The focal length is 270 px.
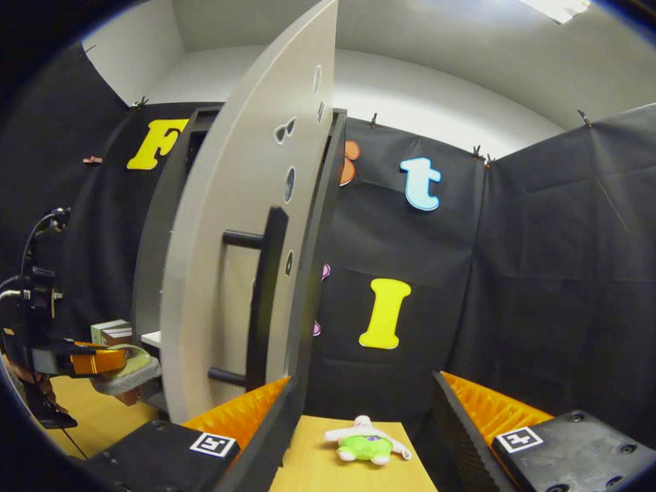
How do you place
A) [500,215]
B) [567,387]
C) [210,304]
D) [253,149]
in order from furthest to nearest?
[500,215] > [567,387] > [253,149] > [210,304]

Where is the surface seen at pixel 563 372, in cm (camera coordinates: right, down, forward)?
(68.3, 42.5, 46.4)

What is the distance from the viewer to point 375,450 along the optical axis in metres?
0.493

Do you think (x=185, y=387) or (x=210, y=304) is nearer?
(x=185, y=387)

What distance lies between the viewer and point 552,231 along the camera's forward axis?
0.666m

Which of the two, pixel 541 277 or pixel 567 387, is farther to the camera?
pixel 541 277

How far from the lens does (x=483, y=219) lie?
1.018 meters

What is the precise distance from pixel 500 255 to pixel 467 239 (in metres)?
0.180

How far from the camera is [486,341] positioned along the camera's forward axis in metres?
0.813

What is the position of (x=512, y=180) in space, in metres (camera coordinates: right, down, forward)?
(0.769, -0.332, 0.898)

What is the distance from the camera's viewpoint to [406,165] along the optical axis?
40.88 inches

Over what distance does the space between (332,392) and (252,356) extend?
37.85 inches

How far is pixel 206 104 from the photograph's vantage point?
100.9 cm

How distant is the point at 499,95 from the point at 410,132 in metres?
0.921

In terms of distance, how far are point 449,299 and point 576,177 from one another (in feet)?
2.465

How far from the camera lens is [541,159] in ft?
2.461

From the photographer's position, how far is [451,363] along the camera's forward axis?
928 mm
